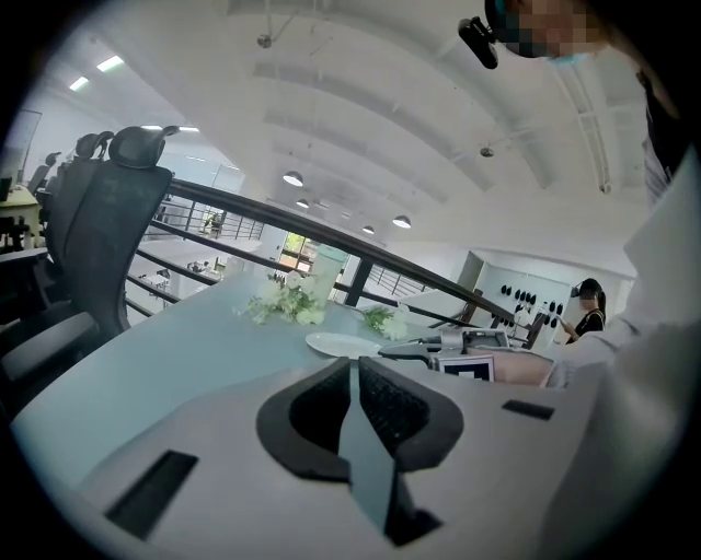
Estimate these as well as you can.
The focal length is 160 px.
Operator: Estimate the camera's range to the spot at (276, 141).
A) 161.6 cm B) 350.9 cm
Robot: B
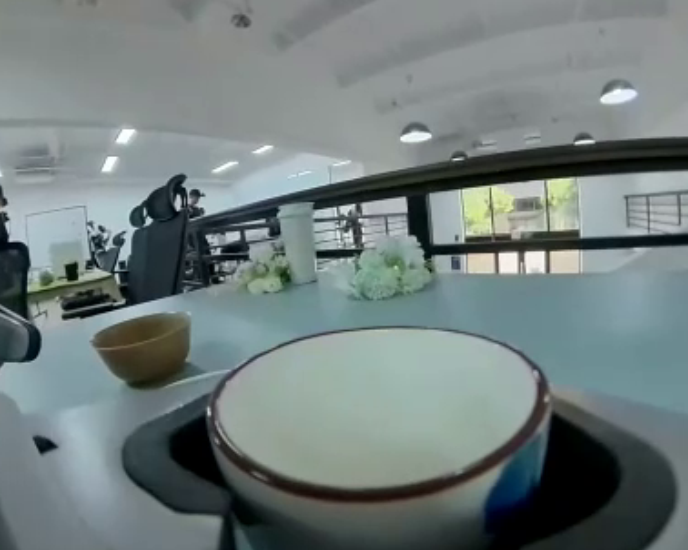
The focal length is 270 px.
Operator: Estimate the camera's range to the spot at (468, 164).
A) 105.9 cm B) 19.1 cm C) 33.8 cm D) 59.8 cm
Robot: D
